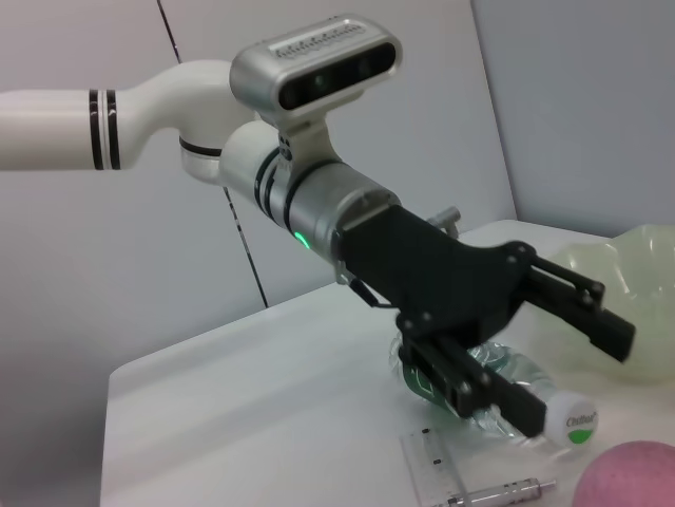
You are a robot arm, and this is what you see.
What's the depth of the spot at column 528, row 117 in this frame, in cm? Use a full sentence.
The spot at column 528, row 117 lies at roughly 86.0 centimetres from the camera.
Between the spot at column 44, row 146 and the spot at column 528, row 117, what's the distance, in cm? Use a full sentence.
distance from the spot at column 44, row 146 to the spot at column 528, row 117 is roughly 61.9 centimetres
Which one is more distant from the lens: the spot at column 66, row 88 or the spot at column 470, row 473? Use a full sentence.
Of the spot at column 66, row 88 and the spot at column 470, row 473, the camera is farther from the spot at column 66, row 88.
What depth does the camera see the spot at column 150, row 397 at, in cm? Use a full sentence.
The scene depth at the spot at column 150, row 397 is 68.8 centimetres.
How far away does the spot at column 44, row 146 sit from the point where this was shot, in cm? Use a full sentence.
From where the picture was taken, the spot at column 44, row 146 is about 46.0 centimetres away.
Tell me the distance from the viewpoint to the spot at column 587, row 235. In cm, please. Use a full sentence.
The distance between the lens and the spot at column 587, row 235 is 79.5 centimetres.
Tell me the distance from the viewpoint to the spot at column 36, row 439. In cm, please. Use a full sentence.
As far as I can tell, the spot at column 36, row 439 is 83.1 centimetres from the camera.
Estimate, in the real 3D scene, the distance from the spot at column 470, row 473 to the spot at column 36, row 439. In cm, please. Use a full sentence.
As the crow flies, the spot at column 470, row 473 to the spot at column 36, row 439 is 64.0 centimetres.
